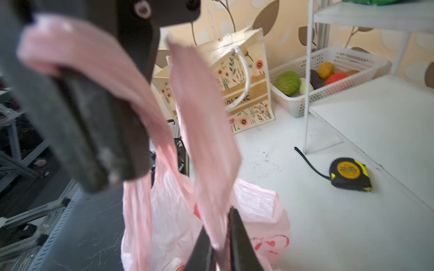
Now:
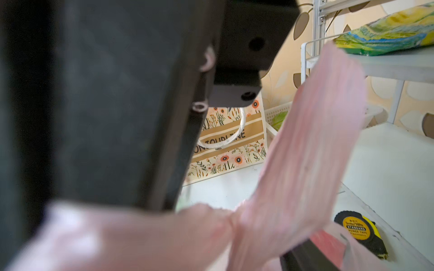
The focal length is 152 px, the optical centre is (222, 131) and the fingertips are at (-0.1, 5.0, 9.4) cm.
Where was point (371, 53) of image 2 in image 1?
[378, 2]
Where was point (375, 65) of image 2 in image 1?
[379, 17]
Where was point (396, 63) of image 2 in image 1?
[398, 15]
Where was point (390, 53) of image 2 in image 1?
[398, 2]
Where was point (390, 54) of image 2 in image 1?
[398, 3]
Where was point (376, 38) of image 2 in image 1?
out of view
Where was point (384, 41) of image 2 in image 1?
out of view
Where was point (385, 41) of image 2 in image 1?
out of view
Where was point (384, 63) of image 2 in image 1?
[387, 14]
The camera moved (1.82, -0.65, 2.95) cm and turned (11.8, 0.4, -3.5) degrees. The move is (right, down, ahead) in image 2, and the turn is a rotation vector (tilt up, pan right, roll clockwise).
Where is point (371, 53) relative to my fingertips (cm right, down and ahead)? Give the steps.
Match in image 1: (378, 2)
Lens distortion: small
Without the rotation = (378, 2) rotated by (-11.8, -0.4, 3.5) degrees = (362, 57)
Parallax in x = 362 - 371 = -9 px, too small to triangulate
Depth ≈ 18.0 cm
Right of the camera ≈ 17.6 cm
Down from the camera ≈ -8.7 cm
From the fingertips = (right, down, depth) - fingertips = (17.6, -8.7, 18.0) - (-0.1, 5.0, 9.4) = (17.7, -13.7, 8.6) cm
Between the fingers? no
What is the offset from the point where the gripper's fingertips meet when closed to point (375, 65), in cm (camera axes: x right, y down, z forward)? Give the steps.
Match in image 1: (379, 17)
Lens distortion: small
Without the rotation = (379, 17) rotated by (-11.8, -0.4, 3.5) degrees = (365, 69)
Parallax in x = 365 - 375 = -10 px
Pixels from centre = 365 - 222 = 143 px
Depth = (focal length · move right - pixels from centre · move ahead) / parallax = (152 · 1.82 - 143 · 2.95) / (-10) = (276.64 - 421.85) / (-10) = -145.21 / (-10) = 14.5 cm
Right of the camera ≈ 14.6 cm
Down from the camera ≈ -5.9 cm
From the fingertips = (right, down, depth) - fingertips = (14.6, -5.9, 14.5) - (-0.1, 5.0, 9.4) = (14.7, -10.9, 5.1) cm
Between the fingers? no
